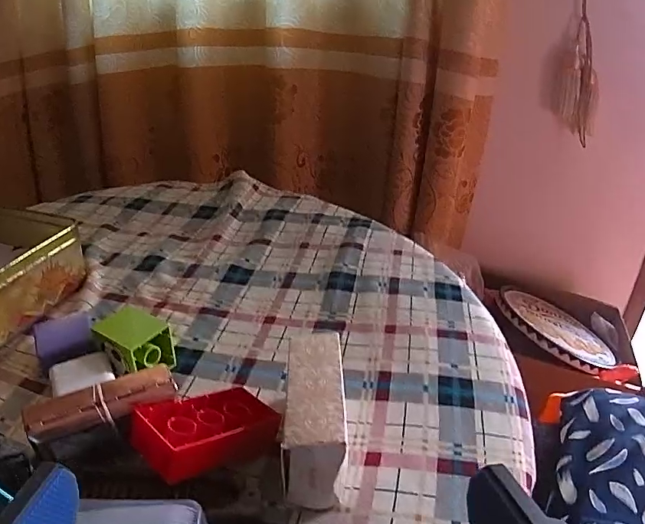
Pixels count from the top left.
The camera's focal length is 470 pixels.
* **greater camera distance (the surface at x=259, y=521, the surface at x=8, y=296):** The surface at x=8, y=296
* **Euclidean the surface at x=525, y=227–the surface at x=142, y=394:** 84.6 centimetres
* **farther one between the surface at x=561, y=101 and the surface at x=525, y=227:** The surface at x=525, y=227
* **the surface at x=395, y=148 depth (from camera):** 69.3 centimetres
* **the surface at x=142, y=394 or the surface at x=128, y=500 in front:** The surface at x=128, y=500
